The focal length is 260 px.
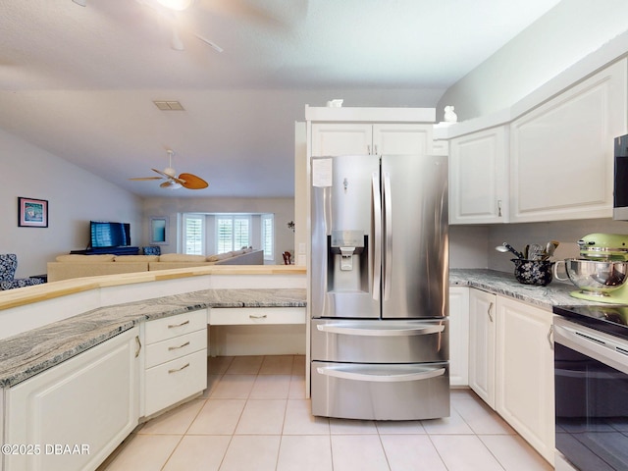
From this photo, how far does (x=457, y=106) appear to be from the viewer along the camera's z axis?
2.80 meters

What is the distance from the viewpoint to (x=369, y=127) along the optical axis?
6.49 feet

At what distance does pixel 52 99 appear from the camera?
12.4 feet

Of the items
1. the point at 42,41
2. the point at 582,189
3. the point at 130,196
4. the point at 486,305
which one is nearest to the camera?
the point at 582,189

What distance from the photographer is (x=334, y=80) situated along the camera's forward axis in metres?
2.85

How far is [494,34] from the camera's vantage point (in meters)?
2.04

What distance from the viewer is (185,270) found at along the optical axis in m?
2.21

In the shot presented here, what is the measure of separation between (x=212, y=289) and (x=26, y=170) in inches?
217

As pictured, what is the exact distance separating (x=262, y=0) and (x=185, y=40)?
882 millimetres

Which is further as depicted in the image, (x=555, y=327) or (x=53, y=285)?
(x=53, y=285)

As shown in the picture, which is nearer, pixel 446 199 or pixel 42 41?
pixel 446 199

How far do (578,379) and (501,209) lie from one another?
1.17 meters

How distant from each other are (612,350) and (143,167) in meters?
7.12

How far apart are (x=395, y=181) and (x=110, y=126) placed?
4.91 metres

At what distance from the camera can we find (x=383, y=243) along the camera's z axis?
5.22 ft

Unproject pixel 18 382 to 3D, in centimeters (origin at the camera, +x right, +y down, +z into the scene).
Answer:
(-101, 50, 90)

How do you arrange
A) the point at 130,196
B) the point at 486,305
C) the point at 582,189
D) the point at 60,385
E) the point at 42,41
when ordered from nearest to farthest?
1. the point at 60,385
2. the point at 582,189
3. the point at 486,305
4. the point at 42,41
5. the point at 130,196

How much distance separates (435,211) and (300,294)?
1.19m

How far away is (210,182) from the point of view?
258 inches

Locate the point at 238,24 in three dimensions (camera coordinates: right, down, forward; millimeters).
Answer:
(-570, -1607, 2010)

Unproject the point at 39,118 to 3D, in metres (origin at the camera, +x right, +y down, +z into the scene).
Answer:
(-4.38, -1.87, 4.22)

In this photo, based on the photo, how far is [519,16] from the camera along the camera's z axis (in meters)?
1.85

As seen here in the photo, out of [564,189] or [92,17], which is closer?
[564,189]
